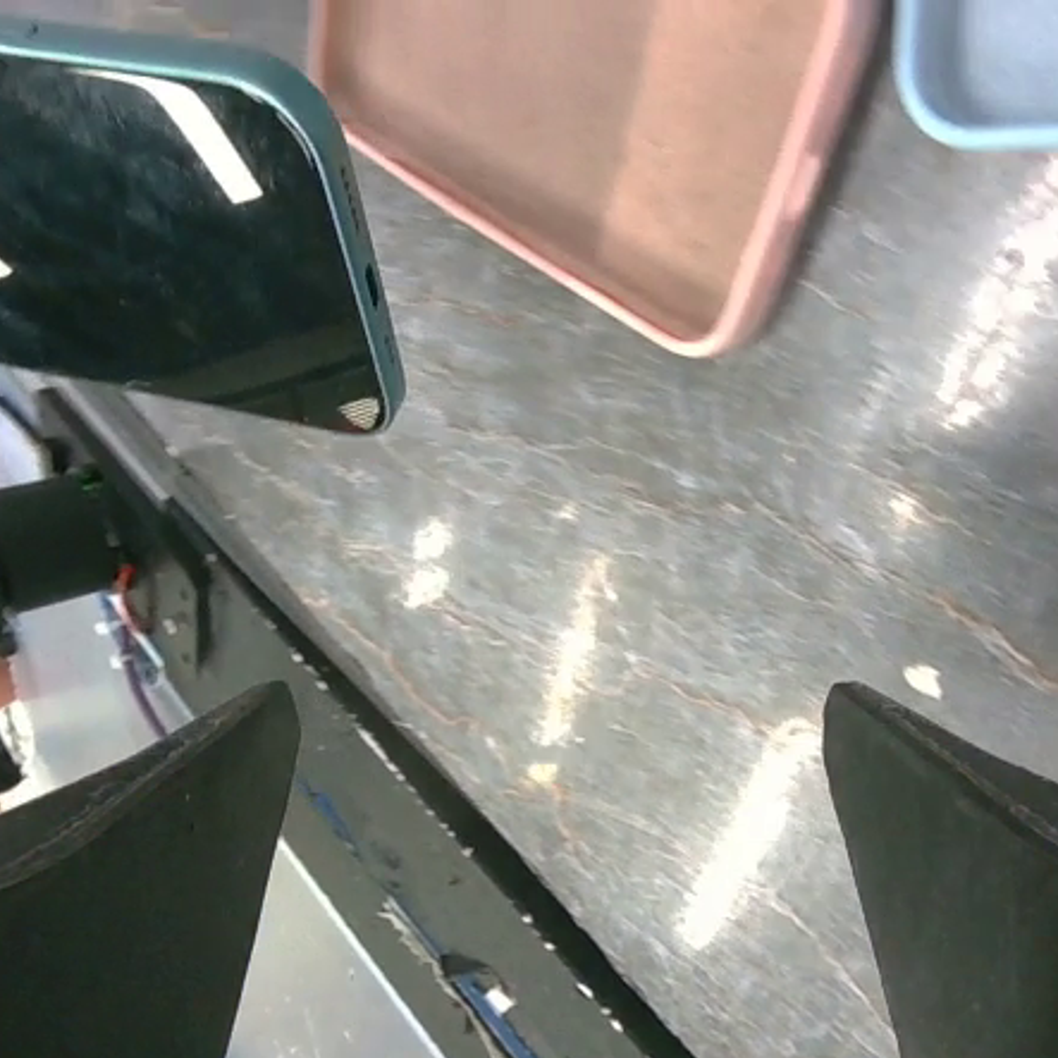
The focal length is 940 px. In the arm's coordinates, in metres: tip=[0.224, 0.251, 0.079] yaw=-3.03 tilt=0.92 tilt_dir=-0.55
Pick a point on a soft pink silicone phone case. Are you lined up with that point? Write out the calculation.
Soft pink silicone phone case: at (641, 144)
Where the gripper would land if lowered straight down: (803, 593)
Error right in the image ≈ -0.045 m
Error up in the image ≈ 0.088 m
Image right, in the arm's axes = (cos(yaw), sin(yaw)) = (cos(-3.03), sin(-3.03)) = (-0.994, -0.111)
Image up, in the arm's axes = (-sin(yaw), cos(yaw)) = (0.111, -0.994)
Move = error right * image right + error up * image up = -0.045 * (-0.994, -0.111) + 0.088 * (0.111, -0.994) = (0.054, -0.082) m
New position = tip + move = (0.224, 0.251) + (0.054, -0.082) = (0.278, 0.169) m
Distance to move = sqrt(0.054^2 + (-0.082)^2) = 0.098 m
Lined up (within 0.02 m)? 0.098 >= 0.02, so no
